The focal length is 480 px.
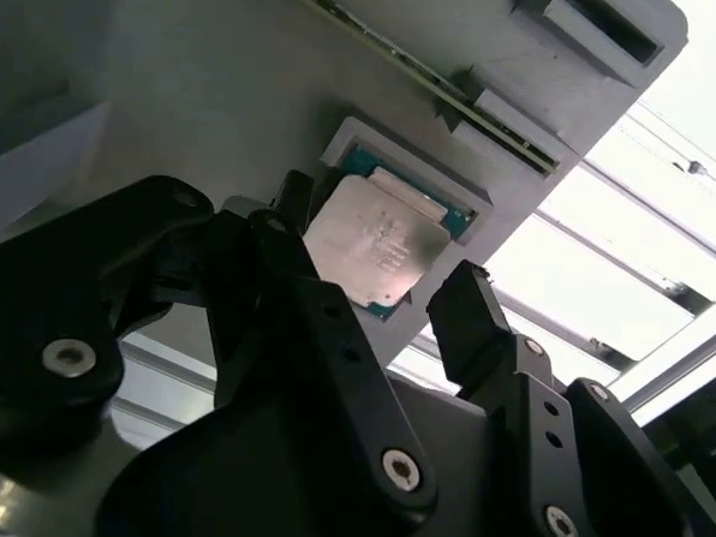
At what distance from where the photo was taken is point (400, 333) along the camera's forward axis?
0.203 m

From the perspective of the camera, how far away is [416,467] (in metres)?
0.064

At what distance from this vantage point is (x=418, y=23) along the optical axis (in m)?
0.138

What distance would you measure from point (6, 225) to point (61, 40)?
0.060 meters

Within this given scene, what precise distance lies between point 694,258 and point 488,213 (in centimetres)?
9.5

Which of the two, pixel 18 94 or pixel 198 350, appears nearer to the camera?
pixel 18 94

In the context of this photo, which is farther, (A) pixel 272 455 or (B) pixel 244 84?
(B) pixel 244 84

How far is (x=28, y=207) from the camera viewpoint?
141 mm

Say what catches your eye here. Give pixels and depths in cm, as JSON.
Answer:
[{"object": "cpu", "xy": [370, 246], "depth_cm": 16.3}]

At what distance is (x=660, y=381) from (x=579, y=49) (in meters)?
0.166

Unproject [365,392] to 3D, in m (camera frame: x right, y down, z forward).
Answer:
(0.001, 0.019, 0.072)

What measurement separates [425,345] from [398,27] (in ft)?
0.431

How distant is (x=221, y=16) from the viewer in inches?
5.47

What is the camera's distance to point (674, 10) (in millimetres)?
126

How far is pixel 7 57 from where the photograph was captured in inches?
5.76

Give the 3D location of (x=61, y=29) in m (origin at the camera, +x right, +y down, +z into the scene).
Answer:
(-0.091, -0.073, 0.142)

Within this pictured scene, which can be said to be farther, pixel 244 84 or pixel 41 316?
pixel 244 84

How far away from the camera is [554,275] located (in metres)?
0.193
